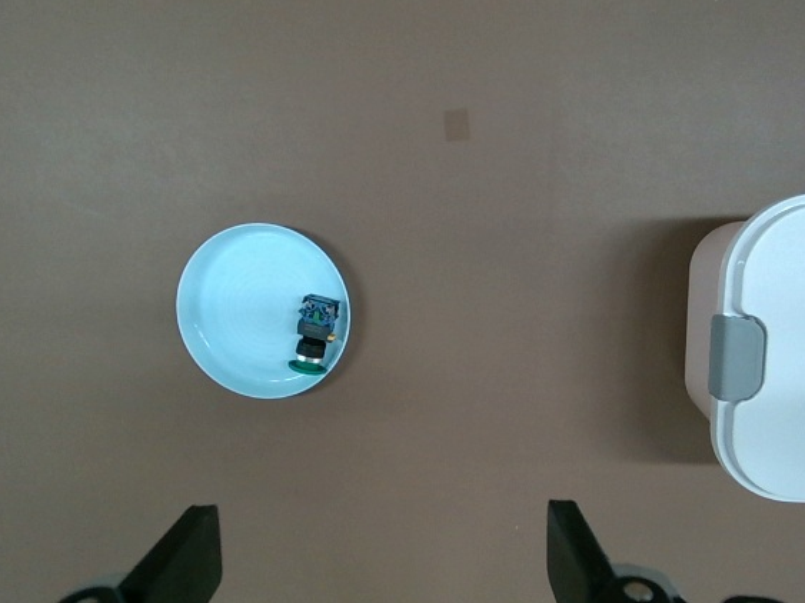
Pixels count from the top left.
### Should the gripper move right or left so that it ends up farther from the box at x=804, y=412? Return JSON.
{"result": "left"}

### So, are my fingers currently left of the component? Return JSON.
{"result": false}

